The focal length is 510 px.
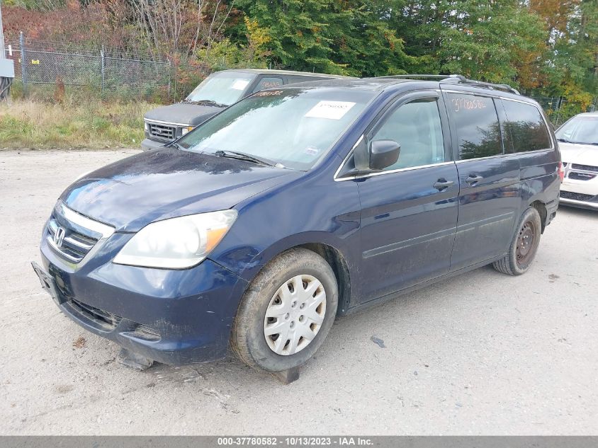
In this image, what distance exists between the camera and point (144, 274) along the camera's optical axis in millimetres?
2644

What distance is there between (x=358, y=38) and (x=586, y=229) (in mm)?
19134

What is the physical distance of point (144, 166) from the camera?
3503 millimetres

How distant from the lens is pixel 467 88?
14.9 ft

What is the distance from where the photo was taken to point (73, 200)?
10.4 feet

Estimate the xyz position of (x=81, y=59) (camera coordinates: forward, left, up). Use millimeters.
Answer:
(15808, 6702, 5055)

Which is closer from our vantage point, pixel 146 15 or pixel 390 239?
pixel 390 239

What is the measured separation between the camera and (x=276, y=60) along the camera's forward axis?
22.2 meters

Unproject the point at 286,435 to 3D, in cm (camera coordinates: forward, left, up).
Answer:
(268, 6, -110)

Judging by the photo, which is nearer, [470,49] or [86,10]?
[86,10]

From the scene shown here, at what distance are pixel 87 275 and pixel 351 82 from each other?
259 cm

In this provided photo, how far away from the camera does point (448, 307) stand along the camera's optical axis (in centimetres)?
444

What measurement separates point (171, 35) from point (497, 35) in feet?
51.5

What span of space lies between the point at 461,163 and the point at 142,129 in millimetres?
11518

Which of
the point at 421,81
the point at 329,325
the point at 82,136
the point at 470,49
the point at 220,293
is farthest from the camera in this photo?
the point at 470,49

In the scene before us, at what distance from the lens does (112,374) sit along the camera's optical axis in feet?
10.1

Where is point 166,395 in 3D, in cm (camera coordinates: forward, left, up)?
(294, 76, -98)

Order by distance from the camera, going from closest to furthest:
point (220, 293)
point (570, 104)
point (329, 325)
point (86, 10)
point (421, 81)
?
point (220, 293)
point (329, 325)
point (421, 81)
point (86, 10)
point (570, 104)

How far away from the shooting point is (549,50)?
1153 inches

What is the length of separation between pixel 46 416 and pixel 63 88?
48.5 ft

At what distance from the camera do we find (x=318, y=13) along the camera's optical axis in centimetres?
2202

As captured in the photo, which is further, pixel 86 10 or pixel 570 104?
pixel 570 104

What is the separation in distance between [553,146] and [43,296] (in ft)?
17.0
